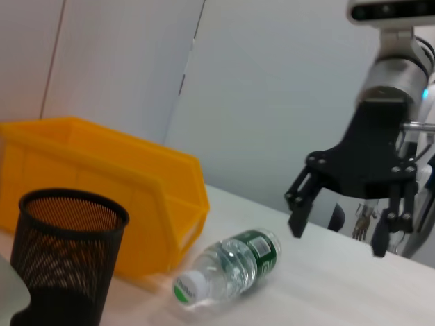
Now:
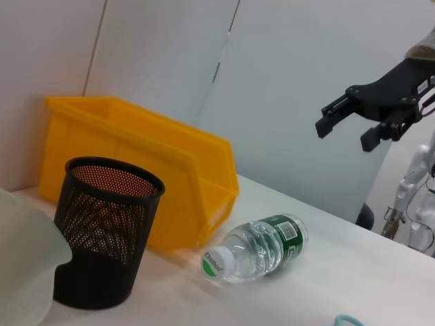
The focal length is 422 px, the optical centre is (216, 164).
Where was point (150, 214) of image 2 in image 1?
[114, 247]
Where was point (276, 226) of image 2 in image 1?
[249, 243]
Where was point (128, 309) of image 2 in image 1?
out of view
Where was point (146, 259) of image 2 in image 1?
[114, 289]
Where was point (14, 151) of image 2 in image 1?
out of view
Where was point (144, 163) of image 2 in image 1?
[107, 188]
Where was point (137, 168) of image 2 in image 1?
[99, 197]
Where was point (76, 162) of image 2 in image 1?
[31, 196]
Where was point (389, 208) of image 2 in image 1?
[360, 205]
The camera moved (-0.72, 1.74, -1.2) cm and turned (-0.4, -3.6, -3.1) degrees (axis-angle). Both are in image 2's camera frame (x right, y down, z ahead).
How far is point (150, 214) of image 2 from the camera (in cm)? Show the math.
In image 1: (114, 247)
Lens distortion: small
Without the rotation = (114, 247) rotated by (0.4, 3.6, 3.1) degrees = (138, 238)
Parallax in y = 238 − 214 = 24 px
Pixels from centre = 238 − 164 = 74 px
Depth = (focal length × move down − pixels from centre × move ahead) ÷ parallax = (422 × 1.74 − 74 × (-1.2)) ÷ 24 = (734.28 − (-88.8)) ÷ 24 = 823.08 ÷ 24 = 34.3 cm
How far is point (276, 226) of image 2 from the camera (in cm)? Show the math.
In image 1: (249, 243)
Lens distortion: small
Without the rotation = (249, 243) rotated by (0.4, 3.6, 3.1) degrees = (271, 243)
Parallax in y = 243 − 226 = 17 px
Pixels from centre = 243 − 164 = 79 px
Depth = (focal length × move down − pixels from centre × move ahead) ÷ parallax = (422 × 1.74 − 79 × (-1.2)) ÷ 17 = (734.28 − (-94.8)) ÷ 17 = 829.08 ÷ 17 = 48.8 cm
